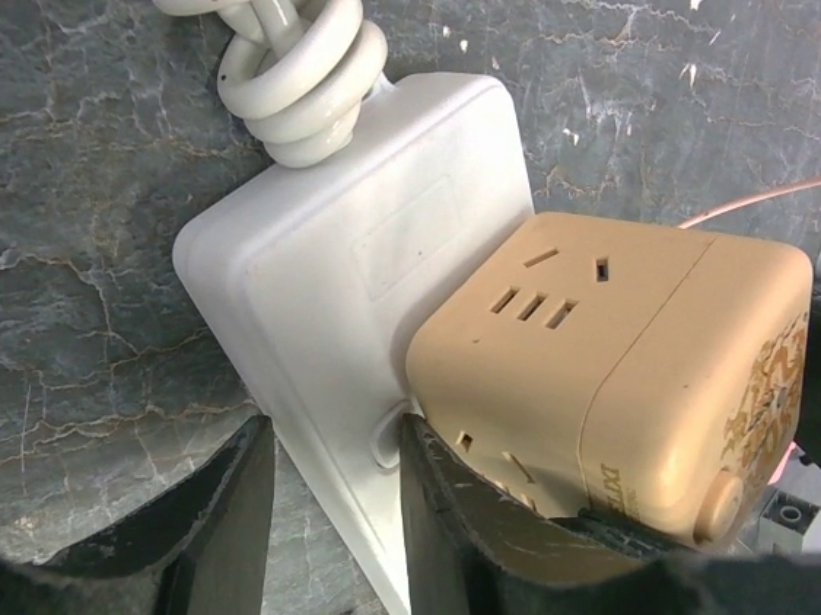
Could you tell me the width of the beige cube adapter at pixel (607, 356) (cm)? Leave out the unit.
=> 7.7
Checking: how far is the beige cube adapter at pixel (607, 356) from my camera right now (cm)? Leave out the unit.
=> 11.1
